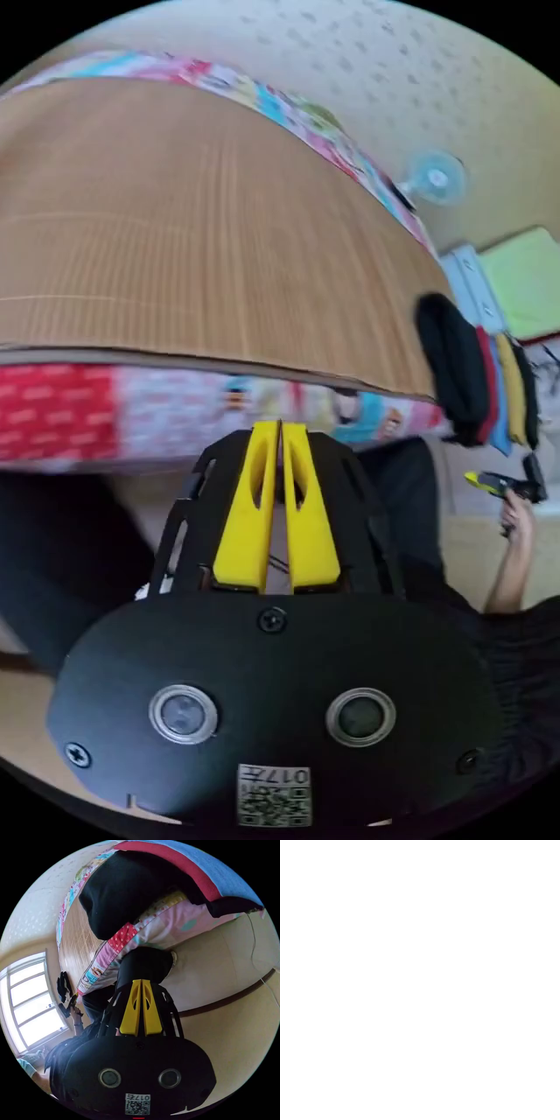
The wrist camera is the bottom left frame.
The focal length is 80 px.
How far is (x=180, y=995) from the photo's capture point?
0.822 m

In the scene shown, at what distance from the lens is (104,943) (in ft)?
0.944

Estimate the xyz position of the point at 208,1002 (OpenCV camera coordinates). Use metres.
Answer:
(0.740, 0.218, 0.662)

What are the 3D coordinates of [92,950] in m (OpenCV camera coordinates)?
(-0.232, -0.161, 0.356)

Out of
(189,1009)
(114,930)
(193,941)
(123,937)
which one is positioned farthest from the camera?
(189,1009)

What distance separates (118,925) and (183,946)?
699 millimetres

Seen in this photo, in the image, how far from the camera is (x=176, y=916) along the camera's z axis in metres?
0.174

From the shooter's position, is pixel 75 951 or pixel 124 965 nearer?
pixel 124 965

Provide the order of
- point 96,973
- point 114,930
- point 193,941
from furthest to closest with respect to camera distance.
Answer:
1. point 193,941
2. point 96,973
3. point 114,930

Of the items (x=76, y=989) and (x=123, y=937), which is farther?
(x=76, y=989)

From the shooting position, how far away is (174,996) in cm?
86.3

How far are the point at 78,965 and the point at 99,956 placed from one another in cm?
33.6

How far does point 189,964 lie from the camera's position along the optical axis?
67.3 centimetres

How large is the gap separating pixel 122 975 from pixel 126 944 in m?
0.112

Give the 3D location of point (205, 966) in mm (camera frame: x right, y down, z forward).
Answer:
(615, -142, 599)

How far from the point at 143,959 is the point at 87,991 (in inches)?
24.22

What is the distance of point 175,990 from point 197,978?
261 millimetres

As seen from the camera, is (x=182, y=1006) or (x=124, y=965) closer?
(x=124, y=965)

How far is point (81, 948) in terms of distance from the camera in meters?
0.442

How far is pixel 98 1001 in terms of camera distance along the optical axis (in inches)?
29.26

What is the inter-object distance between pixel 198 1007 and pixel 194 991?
20.4 cm

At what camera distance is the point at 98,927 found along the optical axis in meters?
0.152

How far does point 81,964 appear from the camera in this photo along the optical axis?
0.483 metres
